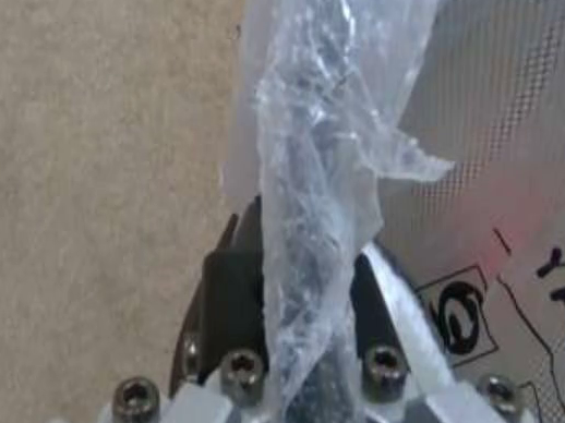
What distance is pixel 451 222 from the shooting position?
253 millimetres

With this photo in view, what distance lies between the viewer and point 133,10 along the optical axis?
0.530m

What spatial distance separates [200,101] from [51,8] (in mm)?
157

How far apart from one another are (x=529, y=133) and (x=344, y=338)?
6.38 inches

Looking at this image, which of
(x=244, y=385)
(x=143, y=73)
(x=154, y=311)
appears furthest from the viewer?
(x=143, y=73)

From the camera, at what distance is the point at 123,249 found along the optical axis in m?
0.433

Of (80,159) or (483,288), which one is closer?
(483,288)

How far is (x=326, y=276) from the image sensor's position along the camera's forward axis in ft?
0.333

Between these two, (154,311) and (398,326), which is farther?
(154,311)

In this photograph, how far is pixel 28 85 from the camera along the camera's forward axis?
0.458 meters

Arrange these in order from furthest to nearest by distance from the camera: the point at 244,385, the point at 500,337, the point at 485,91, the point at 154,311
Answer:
the point at 154,311, the point at 500,337, the point at 485,91, the point at 244,385

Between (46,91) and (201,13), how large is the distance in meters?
0.174

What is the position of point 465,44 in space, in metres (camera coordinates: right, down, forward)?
(0.068, -0.047, 0.211)

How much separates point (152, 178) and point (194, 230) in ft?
0.172

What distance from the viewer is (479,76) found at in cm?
22.0

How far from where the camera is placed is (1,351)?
14.50 inches

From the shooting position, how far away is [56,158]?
441 mm

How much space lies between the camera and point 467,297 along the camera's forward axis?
265 millimetres

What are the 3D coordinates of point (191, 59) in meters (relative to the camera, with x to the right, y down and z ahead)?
(-0.091, -0.113, 0.531)

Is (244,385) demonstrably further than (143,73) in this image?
No

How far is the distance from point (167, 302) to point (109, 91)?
0.538 ft

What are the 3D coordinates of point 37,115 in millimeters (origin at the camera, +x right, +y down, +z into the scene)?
(-213, -63, 450)

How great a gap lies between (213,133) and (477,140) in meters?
0.311
